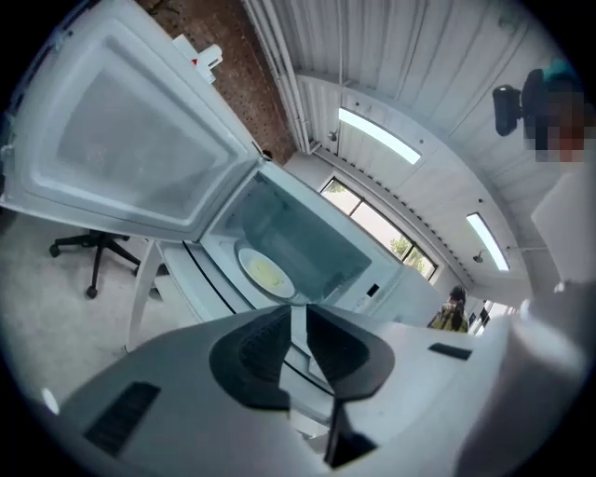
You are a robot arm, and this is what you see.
**Can you tell me which is farther away, the spot at [209, 260] or the spot at [261, 195]?**
the spot at [261, 195]

**depth from camera for the spot at [326, 175]**
2.86 m

**What's the z-distance of the spot at [237, 169] from the camera?**
0.23 m

**How far is the spot at [237, 169] from the spot at [313, 119]?**
2.91 m

**Compared to the spot at [313, 119], how much farther from the lens is the spot at [313, 152]?**
0.66 m

**Estimate the camera's range to the spot at [310, 162].**
2.92 m

